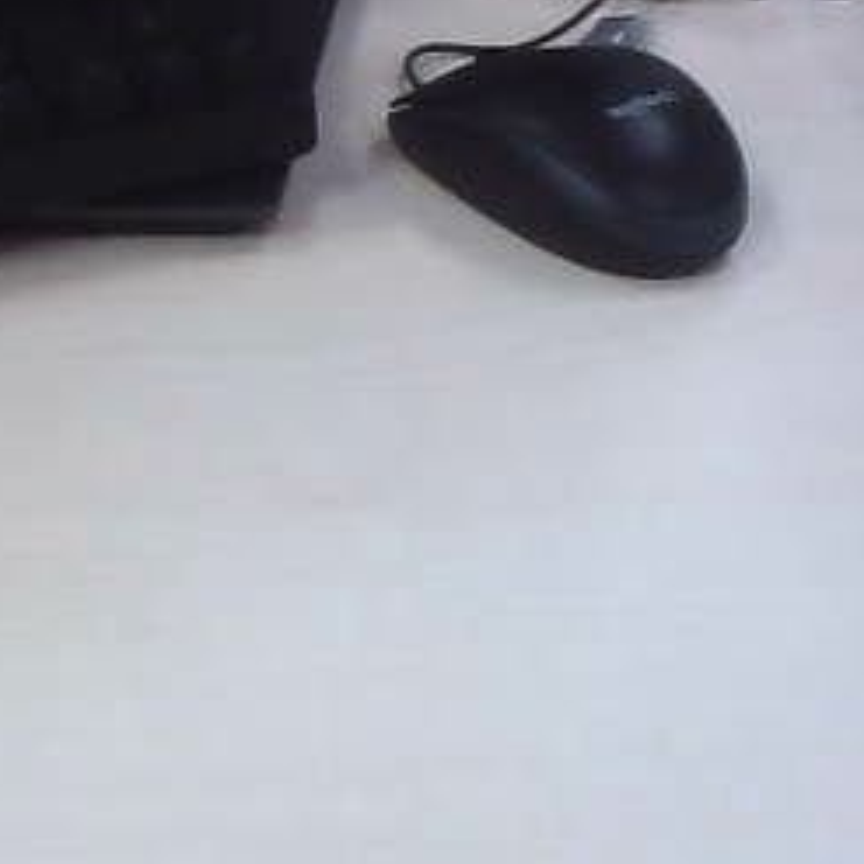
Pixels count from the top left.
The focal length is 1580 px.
**If I flick the black mouse sideways toward whichever left-or-right border of the image is closest, does it go left or right?
(A) right (B) left**
(A)

**If the image is split into two equal columns numbered 0 and 1 from the left, which holds the black mouse, column 1 or column 0?
(A) column 0 (B) column 1**
(B)

